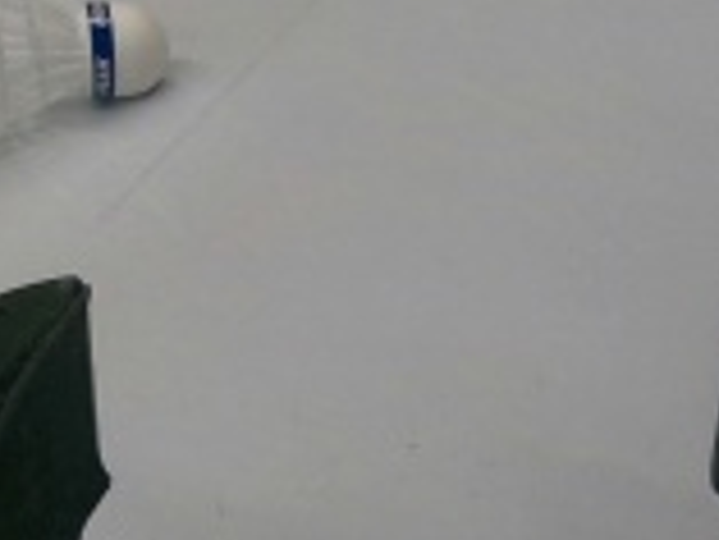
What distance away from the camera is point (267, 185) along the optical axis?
0.791 feet

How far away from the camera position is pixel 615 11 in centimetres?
28.3

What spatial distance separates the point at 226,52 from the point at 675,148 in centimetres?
13.2

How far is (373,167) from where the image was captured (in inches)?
9.49

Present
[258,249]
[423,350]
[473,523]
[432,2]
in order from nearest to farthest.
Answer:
1. [473,523]
2. [423,350]
3. [258,249]
4. [432,2]

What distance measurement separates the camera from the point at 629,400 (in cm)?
17.7

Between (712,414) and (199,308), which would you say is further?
(199,308)

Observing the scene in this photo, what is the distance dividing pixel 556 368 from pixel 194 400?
0.225 ft

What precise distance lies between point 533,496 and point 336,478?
0.034m

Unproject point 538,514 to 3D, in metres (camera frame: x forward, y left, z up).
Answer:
(0.161, -0.029, -0.040)

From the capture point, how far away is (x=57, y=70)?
0.263 metres

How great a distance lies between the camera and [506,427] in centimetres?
17.6

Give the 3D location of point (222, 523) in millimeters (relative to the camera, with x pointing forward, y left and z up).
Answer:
(167, 23, -43)

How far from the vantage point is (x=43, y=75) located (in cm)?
26.1

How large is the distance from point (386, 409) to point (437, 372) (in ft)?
0.041

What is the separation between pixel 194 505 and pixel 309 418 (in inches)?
1.04

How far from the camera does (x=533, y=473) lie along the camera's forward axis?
168 mm

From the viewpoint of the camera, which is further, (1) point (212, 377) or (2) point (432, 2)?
(2) point (432, 2)

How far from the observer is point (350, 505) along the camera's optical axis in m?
0.167

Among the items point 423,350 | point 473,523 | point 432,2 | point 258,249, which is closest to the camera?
point 473,523

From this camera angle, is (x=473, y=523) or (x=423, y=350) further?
(x=423, y=350)

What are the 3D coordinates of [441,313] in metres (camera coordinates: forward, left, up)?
(0.200, -0.016, -0.009)
